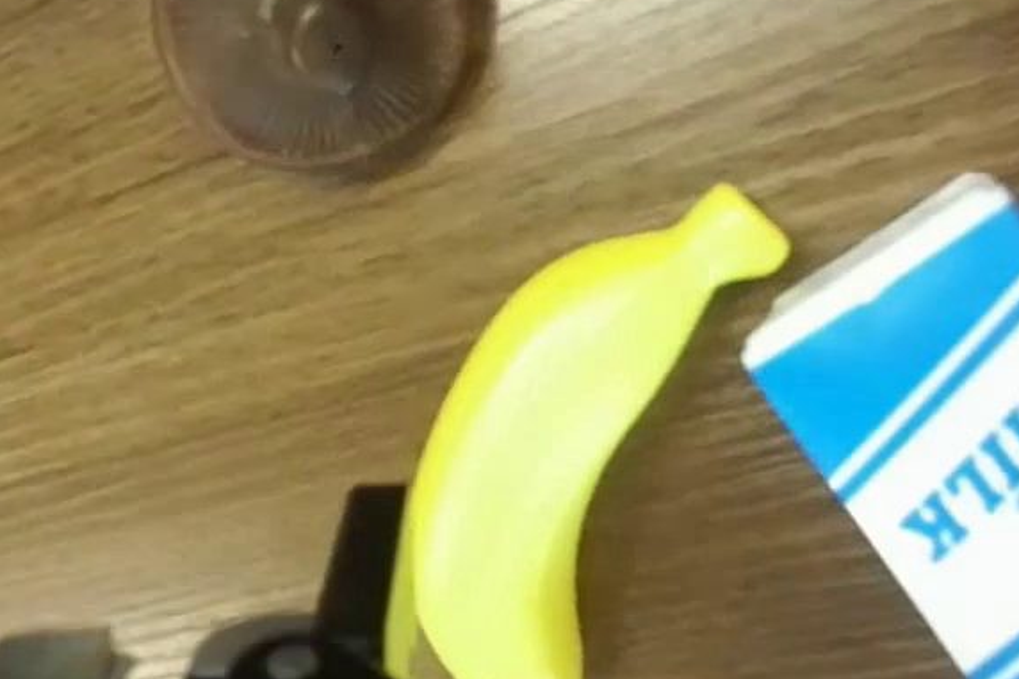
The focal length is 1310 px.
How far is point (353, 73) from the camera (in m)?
0.21
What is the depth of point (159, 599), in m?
0.27
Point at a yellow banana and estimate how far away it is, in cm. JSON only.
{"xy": [540, 457], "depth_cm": 21.1}
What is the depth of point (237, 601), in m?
0.26
